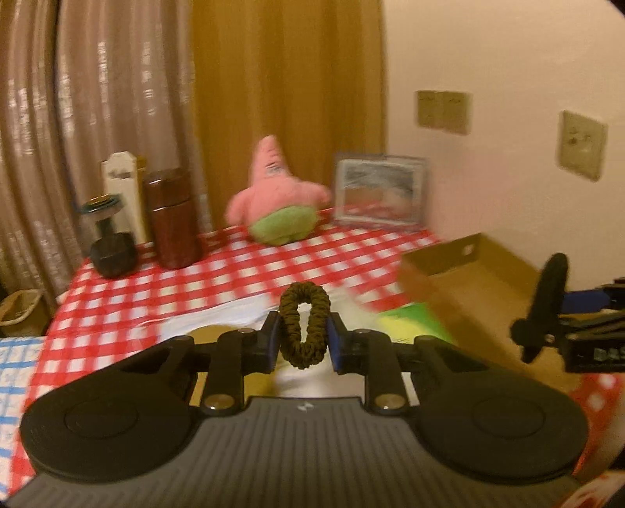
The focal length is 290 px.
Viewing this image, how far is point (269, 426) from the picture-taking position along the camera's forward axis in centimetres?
5.1

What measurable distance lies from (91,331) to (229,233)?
1.309ft

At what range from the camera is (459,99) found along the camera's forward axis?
1.556 ft

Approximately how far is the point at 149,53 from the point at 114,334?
1376 mm

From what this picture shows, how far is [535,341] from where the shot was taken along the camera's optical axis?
0.137 meters

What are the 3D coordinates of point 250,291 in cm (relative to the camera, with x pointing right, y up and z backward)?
(-9.4, -7.4, -49.5)

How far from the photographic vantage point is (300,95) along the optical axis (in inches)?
25.36

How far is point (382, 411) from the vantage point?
0.182 feet

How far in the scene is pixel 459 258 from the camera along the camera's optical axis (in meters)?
0.505

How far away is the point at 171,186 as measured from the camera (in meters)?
0.511

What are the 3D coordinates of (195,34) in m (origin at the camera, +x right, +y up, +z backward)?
(-0.247, 0.483, -0.493)

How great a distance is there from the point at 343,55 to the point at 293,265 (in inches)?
21.44

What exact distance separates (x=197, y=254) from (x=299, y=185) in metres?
0.264

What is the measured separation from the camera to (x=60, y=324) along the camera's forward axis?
0.382 m

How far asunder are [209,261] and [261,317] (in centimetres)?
26.4

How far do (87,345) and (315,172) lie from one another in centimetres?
65.5

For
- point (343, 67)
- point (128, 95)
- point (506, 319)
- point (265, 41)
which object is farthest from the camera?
point (128, 95)

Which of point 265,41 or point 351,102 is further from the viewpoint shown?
point 351,102

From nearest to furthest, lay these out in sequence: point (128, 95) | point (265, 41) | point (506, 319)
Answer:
point (506, 319)
point (265, 41)
point (128, 95)

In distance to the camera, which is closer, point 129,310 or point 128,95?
point 129,310

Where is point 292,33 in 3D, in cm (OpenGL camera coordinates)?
(-3.0, 51.7, -56.2)

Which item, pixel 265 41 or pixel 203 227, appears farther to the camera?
pixel 203 227

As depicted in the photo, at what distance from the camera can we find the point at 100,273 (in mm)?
511
